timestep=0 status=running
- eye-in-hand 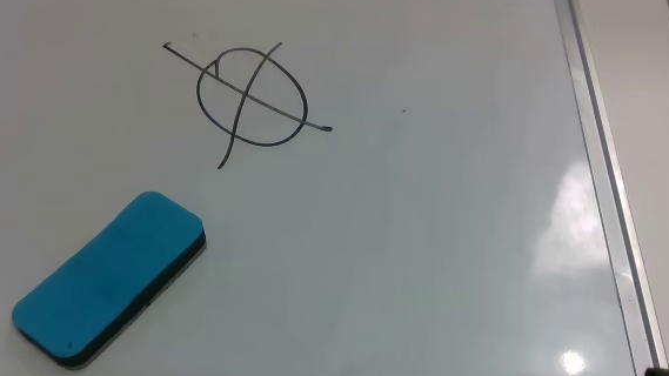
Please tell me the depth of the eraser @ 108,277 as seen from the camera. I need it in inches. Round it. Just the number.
16
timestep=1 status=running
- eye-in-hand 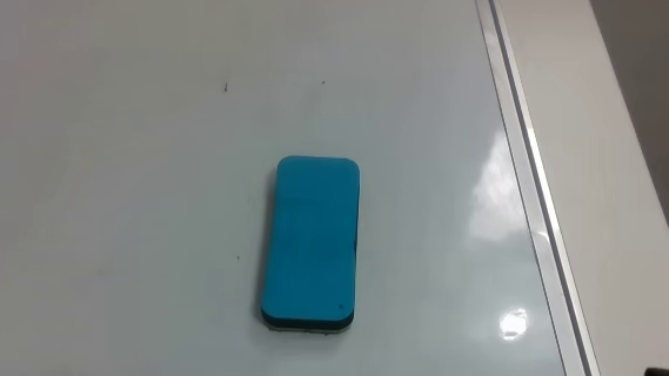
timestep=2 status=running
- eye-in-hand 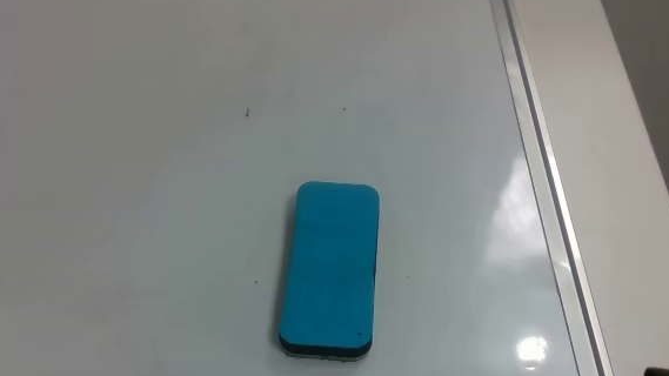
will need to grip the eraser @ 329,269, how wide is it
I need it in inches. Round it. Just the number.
2
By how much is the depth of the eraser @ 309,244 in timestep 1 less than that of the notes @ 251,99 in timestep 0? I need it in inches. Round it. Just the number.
4
